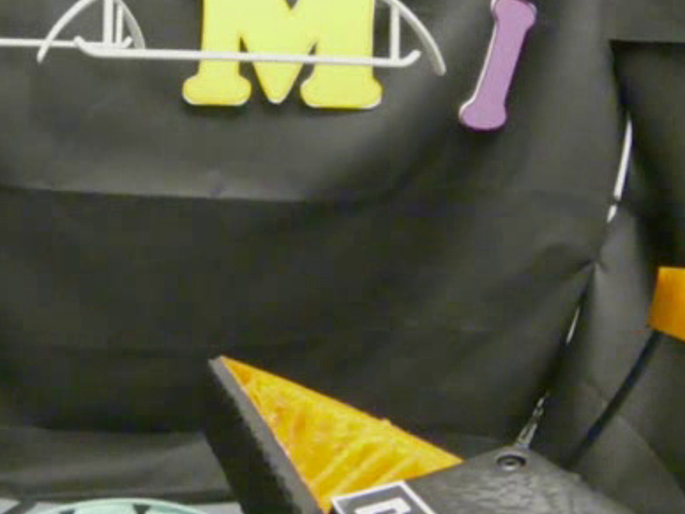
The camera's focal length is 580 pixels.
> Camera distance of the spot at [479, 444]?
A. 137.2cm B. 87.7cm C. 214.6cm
A
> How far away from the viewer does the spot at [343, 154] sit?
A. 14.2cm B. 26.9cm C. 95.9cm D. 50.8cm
C
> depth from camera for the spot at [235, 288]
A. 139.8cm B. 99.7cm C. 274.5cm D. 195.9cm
B
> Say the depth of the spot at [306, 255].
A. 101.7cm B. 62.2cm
A
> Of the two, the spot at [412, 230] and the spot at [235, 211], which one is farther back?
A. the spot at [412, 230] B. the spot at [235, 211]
A
